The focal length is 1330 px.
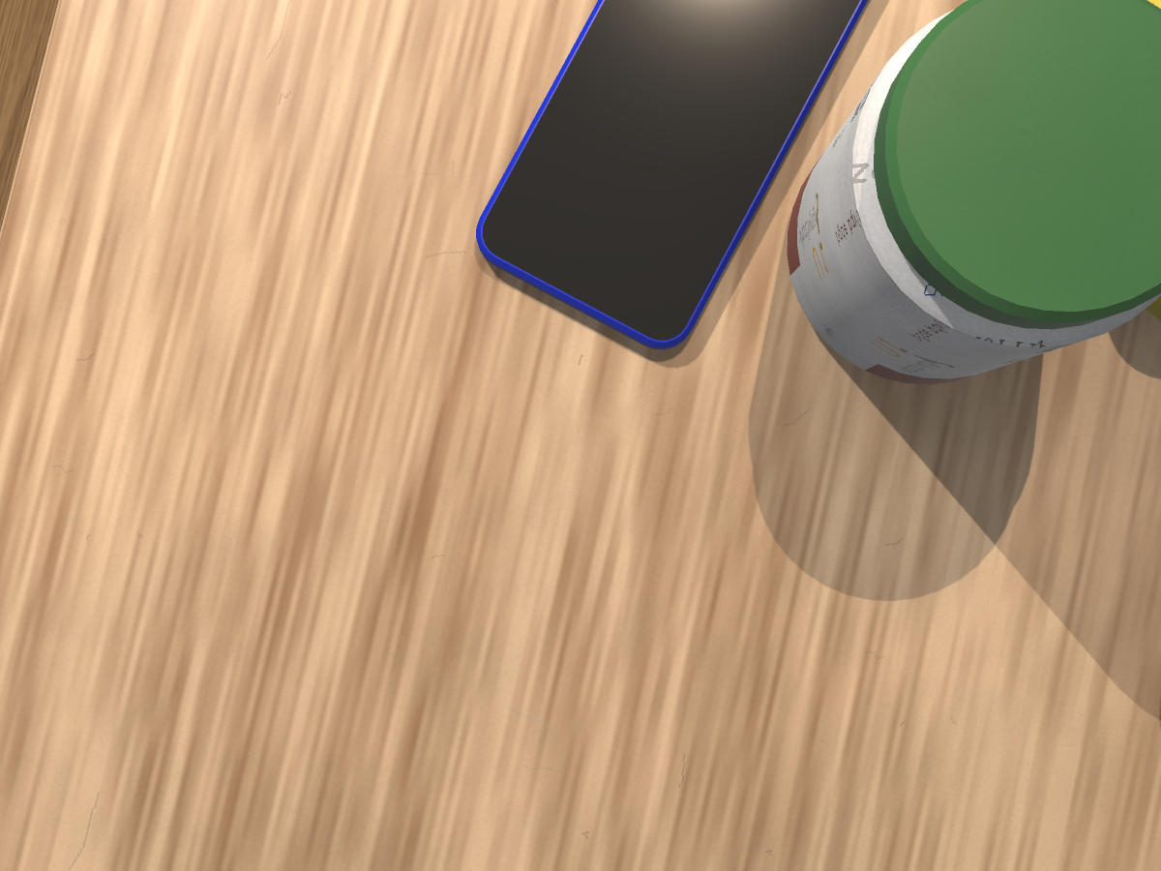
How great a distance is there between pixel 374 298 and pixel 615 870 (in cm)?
18.3

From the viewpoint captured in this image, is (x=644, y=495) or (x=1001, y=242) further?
(x=644, y=495)

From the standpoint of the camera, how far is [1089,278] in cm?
27.8

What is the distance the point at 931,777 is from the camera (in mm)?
391

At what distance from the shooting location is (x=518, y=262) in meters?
0.39

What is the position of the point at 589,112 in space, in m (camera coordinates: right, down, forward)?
(0.003, -0.095, 0.392)

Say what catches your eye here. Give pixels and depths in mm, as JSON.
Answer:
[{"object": "jar", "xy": [989, 192], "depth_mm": 279}]

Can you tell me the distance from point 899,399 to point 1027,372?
0.04 m

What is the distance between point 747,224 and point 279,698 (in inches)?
7.71

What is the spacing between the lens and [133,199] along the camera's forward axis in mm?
399

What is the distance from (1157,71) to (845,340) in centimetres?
11.5

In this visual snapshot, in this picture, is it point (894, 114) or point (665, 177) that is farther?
point (665, 177)

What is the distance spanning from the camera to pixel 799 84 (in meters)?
0.39

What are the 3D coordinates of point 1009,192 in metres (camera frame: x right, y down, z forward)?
(0.090, -0.051, 0.279)

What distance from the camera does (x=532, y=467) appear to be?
0.40 meters

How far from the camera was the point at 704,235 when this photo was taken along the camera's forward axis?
1.281 ft

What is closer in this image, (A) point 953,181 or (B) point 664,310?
(A) point 953,181

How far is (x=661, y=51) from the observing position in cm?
39.3
